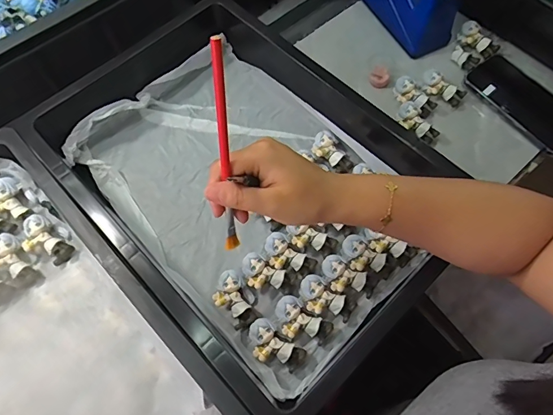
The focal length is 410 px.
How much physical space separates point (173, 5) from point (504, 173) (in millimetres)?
533

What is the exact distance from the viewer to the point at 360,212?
0.31 metres

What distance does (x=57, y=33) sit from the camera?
1.804 ft

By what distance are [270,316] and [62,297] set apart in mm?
223

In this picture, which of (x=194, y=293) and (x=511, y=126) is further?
(x=511, y=126)

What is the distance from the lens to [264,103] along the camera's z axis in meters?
0.57

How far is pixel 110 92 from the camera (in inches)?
22.30

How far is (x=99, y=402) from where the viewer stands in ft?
1.29

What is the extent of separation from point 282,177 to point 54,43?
17.21 inches

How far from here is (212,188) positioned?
0.29 metres

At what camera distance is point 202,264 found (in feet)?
1.57

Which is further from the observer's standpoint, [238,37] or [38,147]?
[238,37]

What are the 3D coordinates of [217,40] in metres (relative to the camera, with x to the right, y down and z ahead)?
(-0.034, -0.097, 0.237)

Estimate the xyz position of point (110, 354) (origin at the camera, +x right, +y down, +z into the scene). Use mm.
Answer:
(-164, 146, 406)

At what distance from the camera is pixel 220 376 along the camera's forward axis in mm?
347

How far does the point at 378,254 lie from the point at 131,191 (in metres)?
0.32

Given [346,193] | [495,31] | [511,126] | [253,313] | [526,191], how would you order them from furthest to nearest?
[495,31] > [511,126] > [253,313] > [526,191] > [346,193]

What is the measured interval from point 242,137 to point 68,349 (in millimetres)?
321

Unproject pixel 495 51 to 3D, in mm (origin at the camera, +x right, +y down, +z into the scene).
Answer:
(324, -230, 592)

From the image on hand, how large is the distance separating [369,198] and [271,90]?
1.037 ft

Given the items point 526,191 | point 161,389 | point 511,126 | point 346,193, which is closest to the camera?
point 346,193

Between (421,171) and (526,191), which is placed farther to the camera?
(421,171)

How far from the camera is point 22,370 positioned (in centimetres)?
39.9
